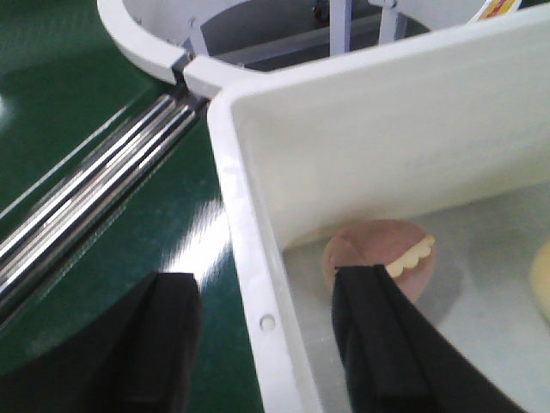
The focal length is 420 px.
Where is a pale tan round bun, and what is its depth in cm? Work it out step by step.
Location: (392, 243)
Edge pixels: (324, 250), (434, 264)
Apparent span = √((434 - 324)² + (264 - 250)²) = 111 px
True span ≈ 8.5 cm
Distance = focal length × true span / apparent span = 420 × 8.5 / 111 = 32.2 cm
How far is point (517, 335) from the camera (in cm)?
33.1
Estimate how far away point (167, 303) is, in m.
0.093
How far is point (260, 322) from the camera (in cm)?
14.9
